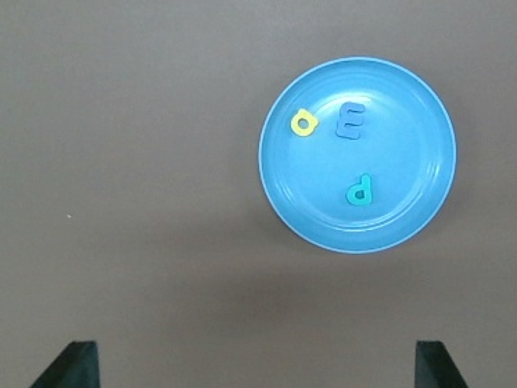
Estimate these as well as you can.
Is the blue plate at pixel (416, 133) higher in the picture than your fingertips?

Yes

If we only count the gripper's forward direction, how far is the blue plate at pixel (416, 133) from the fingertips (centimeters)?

39.2 centimeters

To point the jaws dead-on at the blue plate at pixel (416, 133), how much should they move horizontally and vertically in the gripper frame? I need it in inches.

Right 5.4 inches and up 1.8 inches

